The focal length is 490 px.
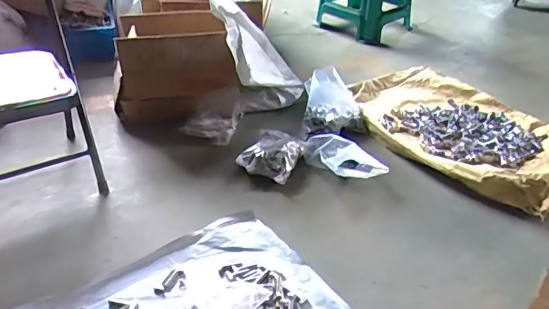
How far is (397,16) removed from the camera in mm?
2108

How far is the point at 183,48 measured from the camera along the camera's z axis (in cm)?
141.1

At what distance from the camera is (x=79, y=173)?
1236 millimetres

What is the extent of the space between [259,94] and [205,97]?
188mm

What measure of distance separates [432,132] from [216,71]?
2.157 ft

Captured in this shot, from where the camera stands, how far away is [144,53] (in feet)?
4.55

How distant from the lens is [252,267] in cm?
100.1

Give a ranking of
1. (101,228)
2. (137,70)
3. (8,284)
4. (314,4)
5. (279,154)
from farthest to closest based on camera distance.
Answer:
(314,4) → (137,70) → (279,154) → (101,228) → (8,284)

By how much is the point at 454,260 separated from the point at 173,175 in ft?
2.33

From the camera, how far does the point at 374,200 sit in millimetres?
1186

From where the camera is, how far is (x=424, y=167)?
4.261 feet

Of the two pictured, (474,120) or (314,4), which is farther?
(314,4)

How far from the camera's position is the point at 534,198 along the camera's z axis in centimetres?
111.9

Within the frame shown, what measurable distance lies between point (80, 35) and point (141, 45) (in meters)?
0.41

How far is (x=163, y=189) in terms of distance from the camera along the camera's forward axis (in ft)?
4.02

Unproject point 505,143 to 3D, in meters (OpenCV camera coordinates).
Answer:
(0.635, -0.030, 1.346)

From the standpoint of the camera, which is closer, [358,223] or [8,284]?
[8,284]

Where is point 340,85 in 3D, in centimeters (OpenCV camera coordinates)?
(19.3, -20.2, 142.6)

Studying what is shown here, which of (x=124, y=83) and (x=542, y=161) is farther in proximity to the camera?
(x=124, y=83)

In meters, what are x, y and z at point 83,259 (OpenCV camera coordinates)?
(-0.394, 0.216, 1.011)

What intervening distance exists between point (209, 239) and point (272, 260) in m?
0.14

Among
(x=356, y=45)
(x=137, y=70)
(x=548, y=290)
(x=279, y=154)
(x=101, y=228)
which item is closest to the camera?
(x=548, y=290)

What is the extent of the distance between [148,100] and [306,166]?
50.0 cm
